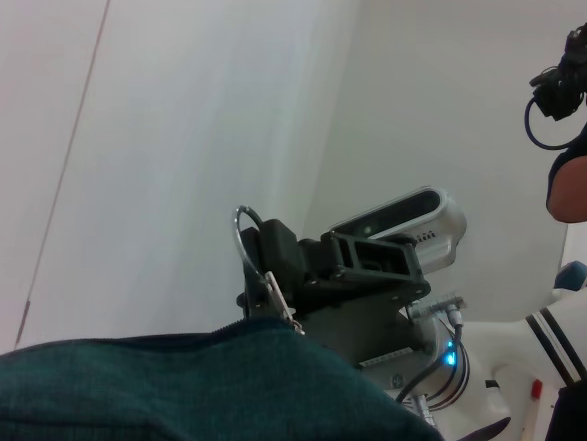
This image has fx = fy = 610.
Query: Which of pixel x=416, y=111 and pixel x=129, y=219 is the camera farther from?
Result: Farther: pixel x=416, y=111
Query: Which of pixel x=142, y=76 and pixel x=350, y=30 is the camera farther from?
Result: Farther: pixel x=350, y=30
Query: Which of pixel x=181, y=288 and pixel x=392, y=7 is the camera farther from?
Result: Farther: pixel x=392, y=7
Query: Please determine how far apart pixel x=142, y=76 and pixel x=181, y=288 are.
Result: That's roughly 35cm.
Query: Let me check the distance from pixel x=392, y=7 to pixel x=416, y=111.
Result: approx 27cm
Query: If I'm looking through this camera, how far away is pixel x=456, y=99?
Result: About 146cm.
